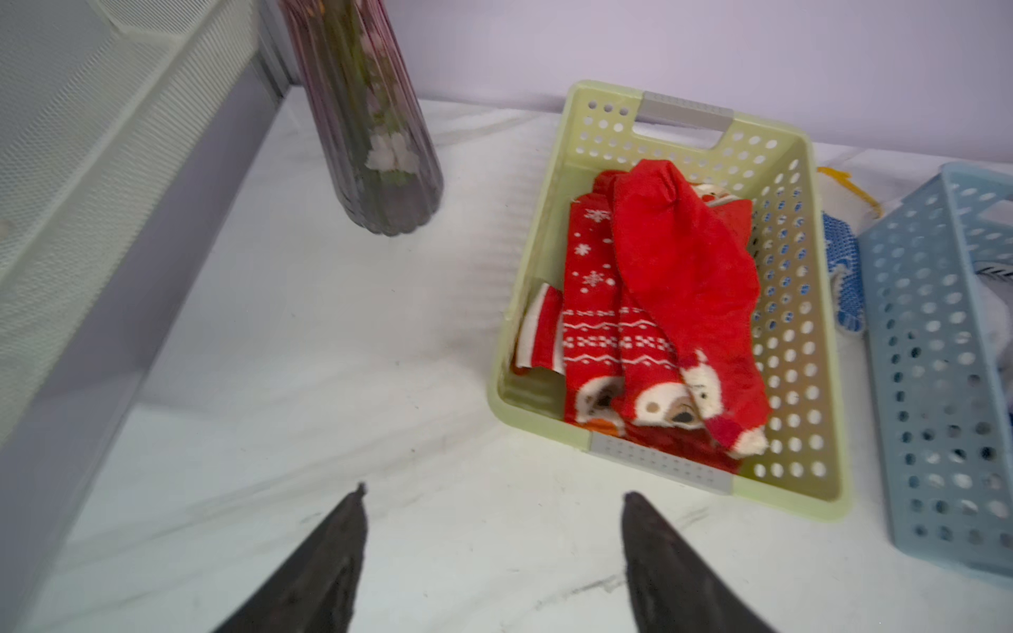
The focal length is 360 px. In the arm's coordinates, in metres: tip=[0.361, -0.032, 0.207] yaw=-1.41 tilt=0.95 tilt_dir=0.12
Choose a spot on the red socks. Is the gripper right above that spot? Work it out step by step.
Red socks: pixel (658, 306)
Where the gripper would land: (485, 510)
Offset right in the image ≈ 0.122 m
Offset up in the image ≈ 0.122 m
Image right, in the arm's axes = (cos(yaw), sin(yaw)) = (cos(-1.41), sin(-1.41)) = (0.160, -0.987)
Image up, in the arm's axes = (-sin(yaw), cos(yaw)) = (0.987, 0.160)
Move = offset right × image right + offset up × image up = 0.122 × (0.160, -0.987) + 0.122 × (0.987, 0.160) = (0.140, -0.101) m
Target = tip + move = (0.361, -0.032) + (0.140, -0.101) = (0.501, -0.133) m
Distance to move = √(0.140² + (-0.101)²) = 0.173 m
Lined up (within 0.02 m)? 0.173 ≥ 0.02, so no
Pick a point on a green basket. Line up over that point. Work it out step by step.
Green basket: pixel (789, 339)
Where the gripper would land: (485, 510)
Offset right in the image ≈ 0.221 m
Offset up in the image ≈ 0.104 m
Image right, in the arm's axes = (cos(yaw), sin(yaw)) = (cos(-1.41), sin(-1.41)) = (0.160, -0.987)
Image up, in the arm's axes = (-sin(yaw), cos(yaw)) = (0.987, 0.160)
Move = offset right × image right + offset up × image up = 0.221 × (0.160, -0.987) + 0.104 × (0.987, 0.160) = (0.138, -0.201) m
Target = tip + move = (0.361, -0.032) + (0.138, -0.201) = (0.499, -0.233) m
Distance to move = √(0.138² + (-0.201)²) = 0.244 m
Lined up to begin with (within 0.02 m)? 0.244 ≥ 0.02, so no
